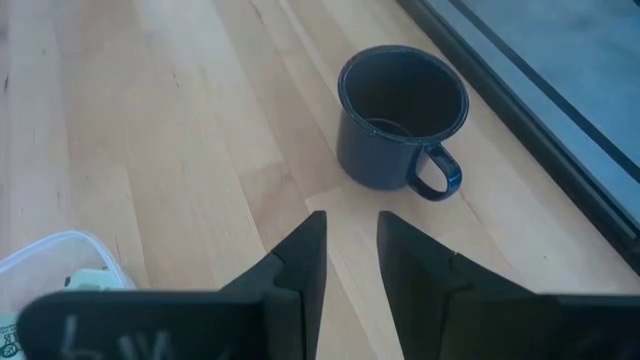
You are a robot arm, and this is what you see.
The black mug at (x=401, y=89) lies roughly 23.0cm from the fingertips.
